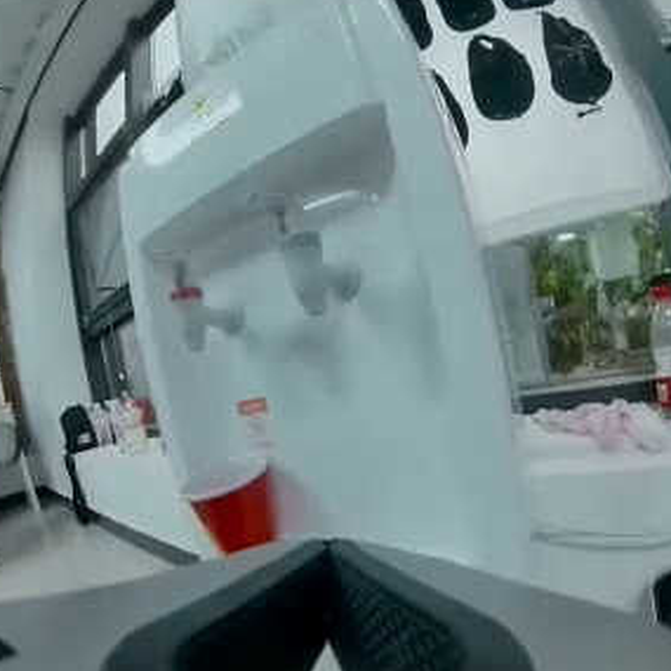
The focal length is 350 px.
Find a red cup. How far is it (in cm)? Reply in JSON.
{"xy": [229, 495], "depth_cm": 26.9}
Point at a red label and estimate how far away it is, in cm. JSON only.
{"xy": [667, 392], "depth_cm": 44.6}
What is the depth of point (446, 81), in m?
0.70
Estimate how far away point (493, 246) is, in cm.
76.8
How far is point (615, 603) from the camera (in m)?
0.40
